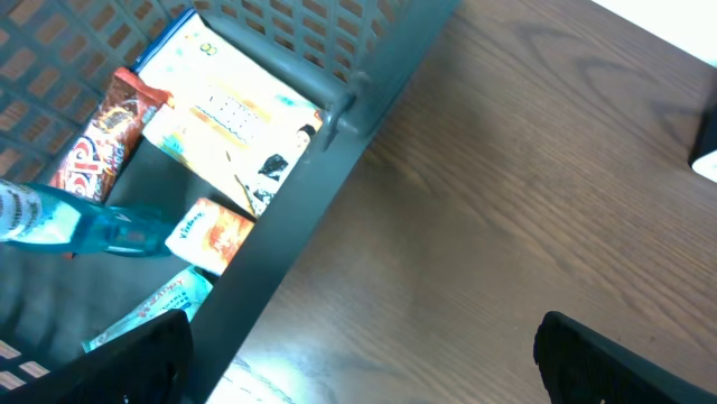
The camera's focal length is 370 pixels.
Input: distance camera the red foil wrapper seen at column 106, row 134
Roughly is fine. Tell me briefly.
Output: Close to 33 centimeters.
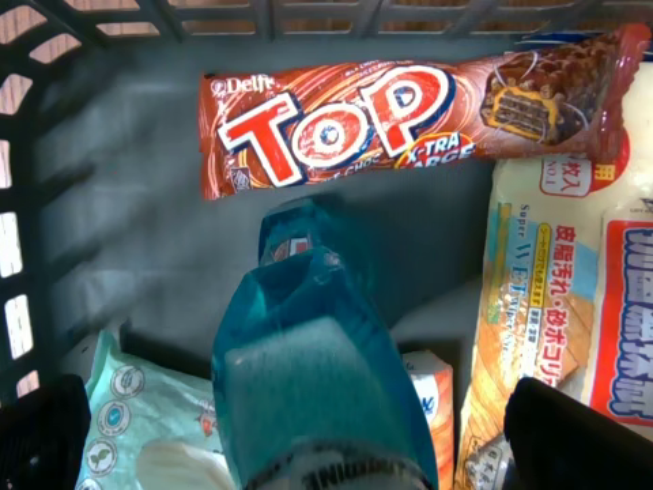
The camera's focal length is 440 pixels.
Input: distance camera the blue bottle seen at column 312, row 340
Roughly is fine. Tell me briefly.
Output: Close to 7 centimeters.
